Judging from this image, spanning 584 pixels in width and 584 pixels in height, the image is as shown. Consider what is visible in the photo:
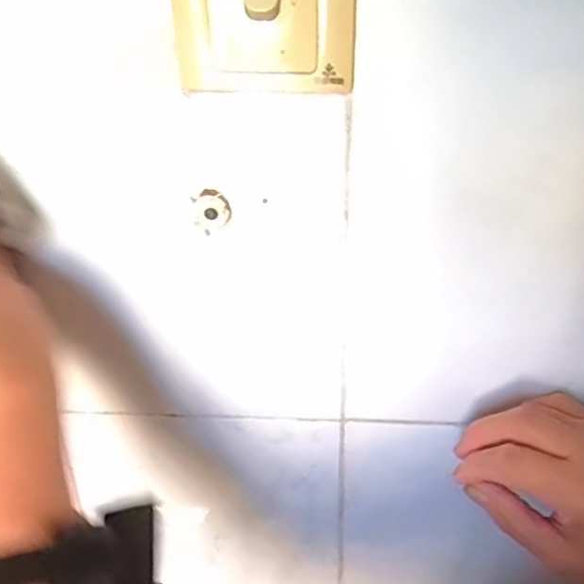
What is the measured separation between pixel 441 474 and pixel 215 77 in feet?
0.989

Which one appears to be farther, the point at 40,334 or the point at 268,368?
the point at 268,368

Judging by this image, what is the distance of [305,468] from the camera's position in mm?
434

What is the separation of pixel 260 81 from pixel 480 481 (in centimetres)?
25.2

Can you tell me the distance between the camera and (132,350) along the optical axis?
15.59 inches

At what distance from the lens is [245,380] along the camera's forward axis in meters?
0.402

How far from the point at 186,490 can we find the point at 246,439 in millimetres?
71

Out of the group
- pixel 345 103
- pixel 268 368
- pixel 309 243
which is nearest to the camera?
pixel 345 103

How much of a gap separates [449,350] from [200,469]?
201 millimetres

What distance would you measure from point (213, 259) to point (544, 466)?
0.710ft

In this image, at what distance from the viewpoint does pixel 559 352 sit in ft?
1.218

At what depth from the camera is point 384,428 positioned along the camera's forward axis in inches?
16.15

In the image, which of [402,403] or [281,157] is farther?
[402,403]

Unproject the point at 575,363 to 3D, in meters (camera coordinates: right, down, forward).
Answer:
(0.178, 0.045, 0.372)

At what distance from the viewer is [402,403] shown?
404mm

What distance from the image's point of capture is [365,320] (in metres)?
0.379

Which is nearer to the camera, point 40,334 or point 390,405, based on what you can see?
point 40,334

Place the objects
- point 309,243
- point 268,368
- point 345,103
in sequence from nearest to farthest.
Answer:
point 345,103
point 309,243
point 268,368

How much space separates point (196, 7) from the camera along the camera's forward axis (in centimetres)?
29.7

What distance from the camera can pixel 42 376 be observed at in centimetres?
31.7

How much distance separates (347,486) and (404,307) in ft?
0.486

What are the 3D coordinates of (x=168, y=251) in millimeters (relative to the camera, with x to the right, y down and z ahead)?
(-72, -24, 365)

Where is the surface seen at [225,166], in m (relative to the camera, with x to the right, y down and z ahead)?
(-0.036, -0.068, 0.335)
